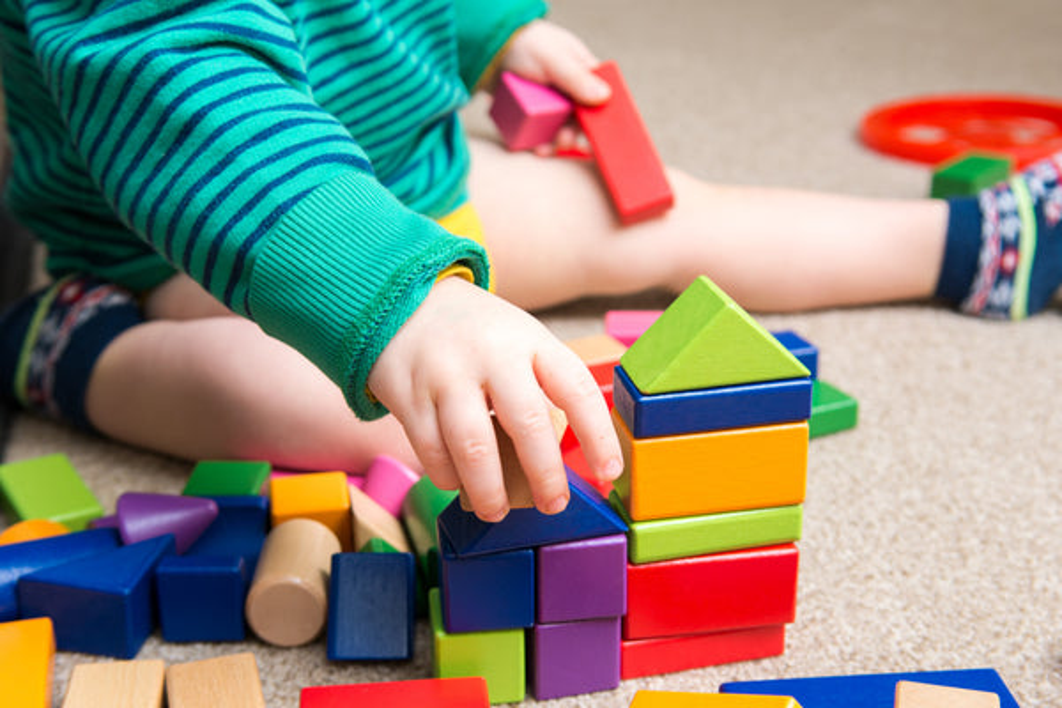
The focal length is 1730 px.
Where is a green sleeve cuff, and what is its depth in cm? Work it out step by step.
Location: (351, 278)
Endpoints: (291, 344), (411, 211)
Apparent span = √((411 - 291)² + (344 - 211)²) = 179 px
True span ≈ 6.0 cm
Distance from the camera = focal length × true span / apparent span = 1730 × 6.0 / 179 = 58.0 cm
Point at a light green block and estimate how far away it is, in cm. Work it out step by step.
Location: (708, 531)
Endpoints: (627, 538), (802, 523)
Apparent span = √((802 - 627)² + (538 - 523)²) = 176 px
True span ≈ 5.9 cm
Distance from the camera = focal length × true span / apparent span = 1730 × 5.9 / 176 = 58.0 cm
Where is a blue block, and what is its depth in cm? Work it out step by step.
Location: (708, 406)
Endpoints: (616, 409), (809, 402)
Apparent span = √((809 - 616)² + (409 - 402)²) = 193 px
True span ≈ 6.3 cm
Distance from the camera = focal length × true span / apparent span = 1730 × 6.3 / 193 = 56.5 cm
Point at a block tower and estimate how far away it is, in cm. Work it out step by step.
Location: (710, 485)
Endpoints: (703, 662), (714, 287)
Apparent span = √((714 - 703)² + (662 - 287)²) = 375 px
True span ≈ 12.4 cm
Distance from the camera = focal length × true span / apparent span = 1730 × 12.4 / 375 = 57.2 cm
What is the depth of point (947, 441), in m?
0.76
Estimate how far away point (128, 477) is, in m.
0.77
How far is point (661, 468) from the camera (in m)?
0.56
